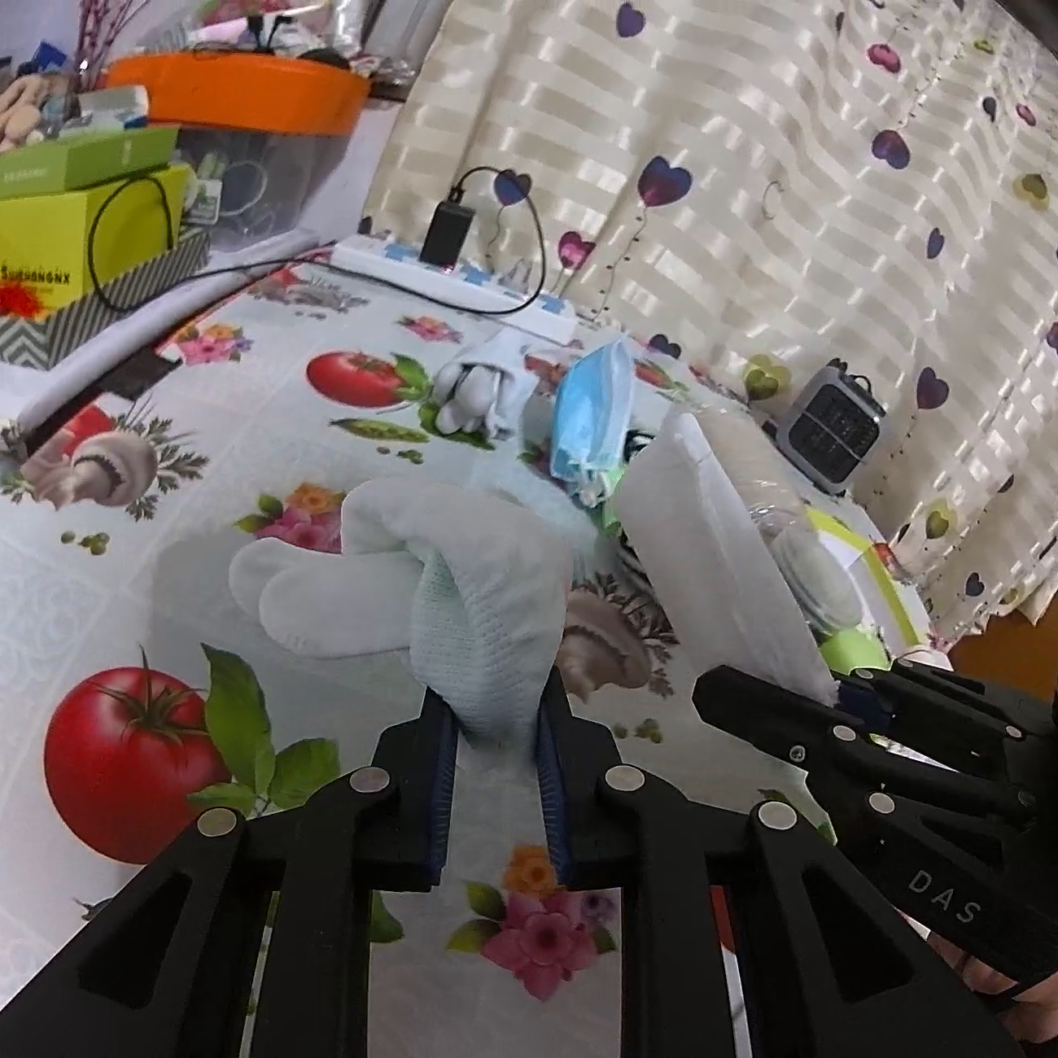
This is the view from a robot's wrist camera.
**Hey, can you tell me if the blue face mask is wider than 0.02 meters? (Y/N)**
Y.

**Compared with the blue face mask, is the power strip farther from the camera or closer to it?**
Farther.

